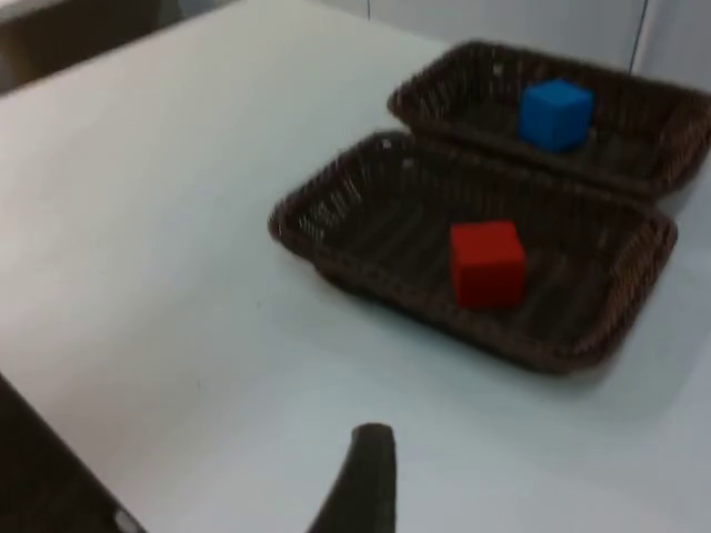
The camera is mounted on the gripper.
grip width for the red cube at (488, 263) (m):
0.06
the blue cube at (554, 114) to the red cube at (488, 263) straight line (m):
0.23
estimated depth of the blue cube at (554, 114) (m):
0.66
